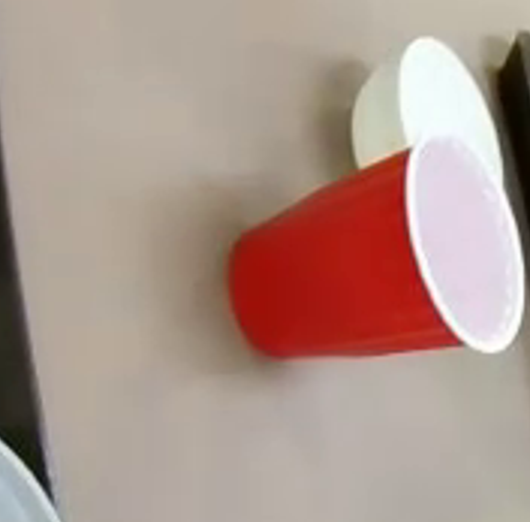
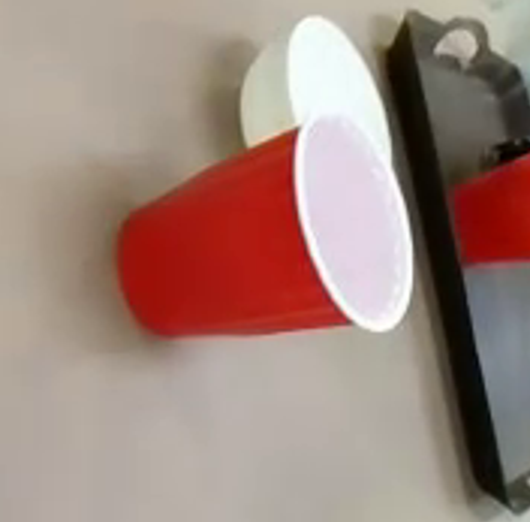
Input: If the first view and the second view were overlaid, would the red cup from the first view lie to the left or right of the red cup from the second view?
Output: Right
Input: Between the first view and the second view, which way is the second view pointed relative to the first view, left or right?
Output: Right
